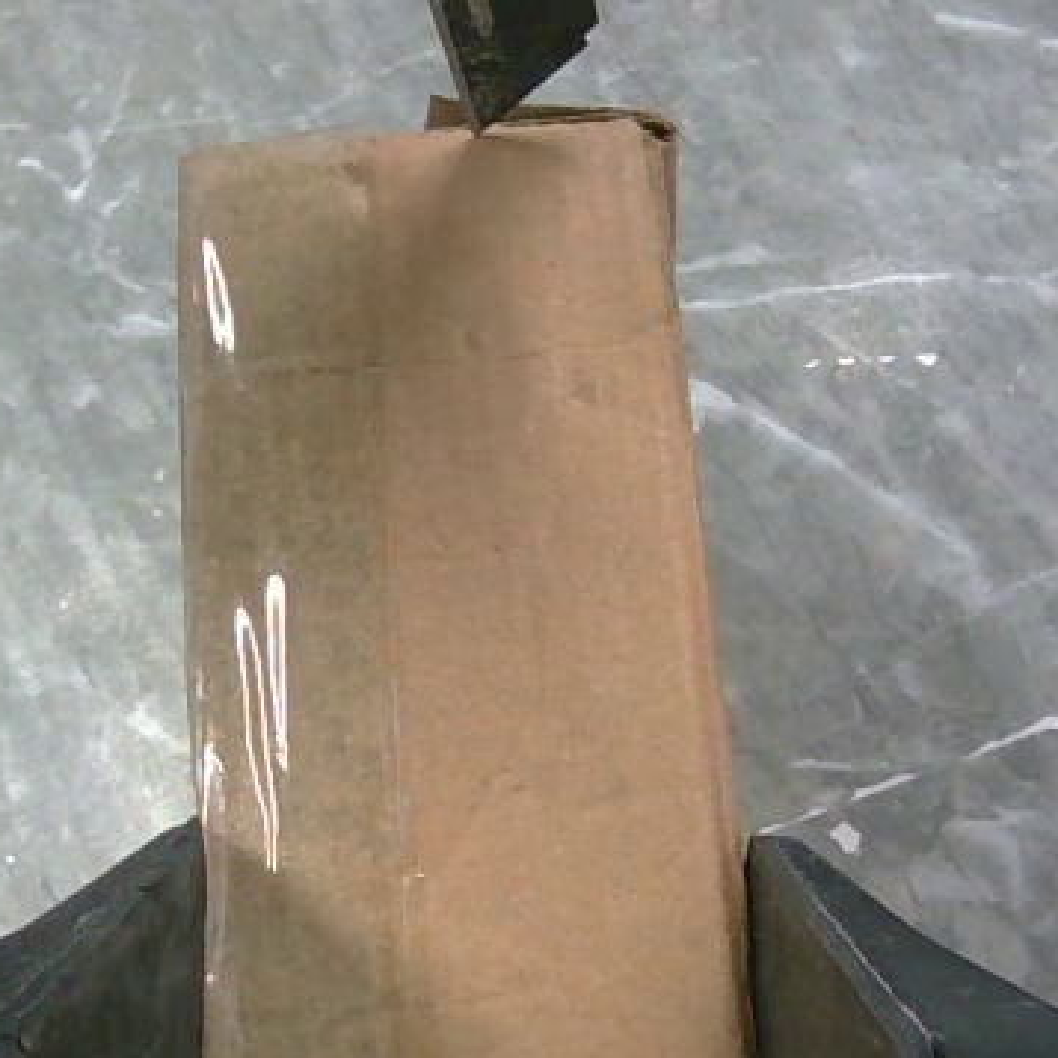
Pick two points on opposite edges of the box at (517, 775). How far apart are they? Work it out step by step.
True size ≈ 5.8 cm
Edges: (201, 798), (727, 760)
Size in pixels = √((727 - 201)² + (798 - 760)²) = 527 px
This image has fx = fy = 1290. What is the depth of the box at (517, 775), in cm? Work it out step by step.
Depth = focal length × true size / size in pixels = 1290 × 5.8 / 527 = 14.2 cm
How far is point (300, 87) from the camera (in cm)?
37.4
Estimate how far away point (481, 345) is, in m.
0.150
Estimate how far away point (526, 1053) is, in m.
0.136
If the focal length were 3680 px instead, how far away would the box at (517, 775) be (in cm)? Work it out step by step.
Depth = focal length × true size / size in pixels = 3680 × 5.8 / 527 = 40.5 cm
